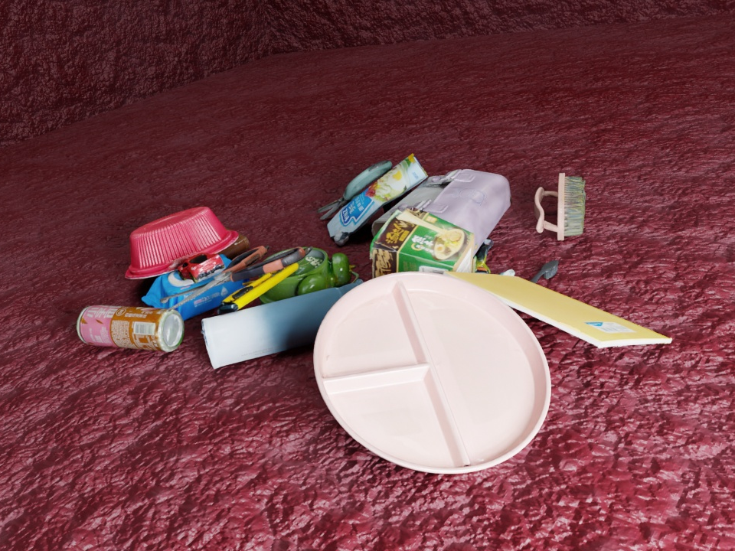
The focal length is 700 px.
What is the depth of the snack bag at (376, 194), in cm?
116.6
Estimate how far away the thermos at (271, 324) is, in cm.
87.8
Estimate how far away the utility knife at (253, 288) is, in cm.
91.4
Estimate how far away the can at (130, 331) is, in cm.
96.2
